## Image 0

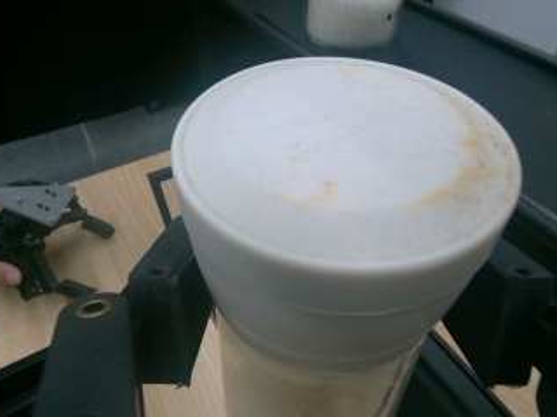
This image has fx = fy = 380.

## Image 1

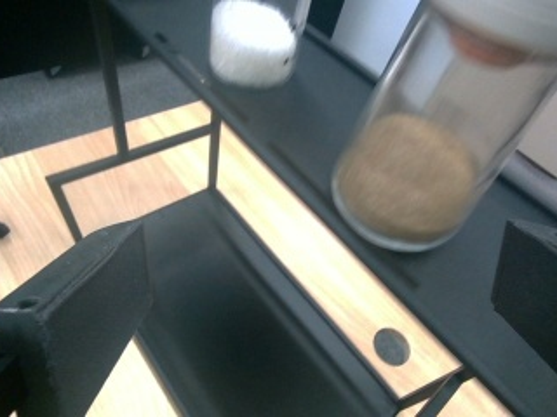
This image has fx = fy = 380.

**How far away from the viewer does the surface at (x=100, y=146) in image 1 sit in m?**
0.597m.

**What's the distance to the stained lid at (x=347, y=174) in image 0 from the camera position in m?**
0.058m.

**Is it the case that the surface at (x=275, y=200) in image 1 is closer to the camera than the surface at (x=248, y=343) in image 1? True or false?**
false

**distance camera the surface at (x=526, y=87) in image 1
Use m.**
Its depth is about 0.140m.

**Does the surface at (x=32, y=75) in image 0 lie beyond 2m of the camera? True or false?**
false

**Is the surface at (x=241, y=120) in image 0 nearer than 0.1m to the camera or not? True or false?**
true

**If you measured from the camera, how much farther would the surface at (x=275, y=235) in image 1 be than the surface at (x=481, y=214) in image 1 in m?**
0.306m more distance.

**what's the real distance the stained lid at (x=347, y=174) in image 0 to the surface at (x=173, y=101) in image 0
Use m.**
Straight line: 1.700m.

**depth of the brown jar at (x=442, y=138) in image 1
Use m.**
Depth: 0.162m.

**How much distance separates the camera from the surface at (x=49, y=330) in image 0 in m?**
Roughly 0.425m.

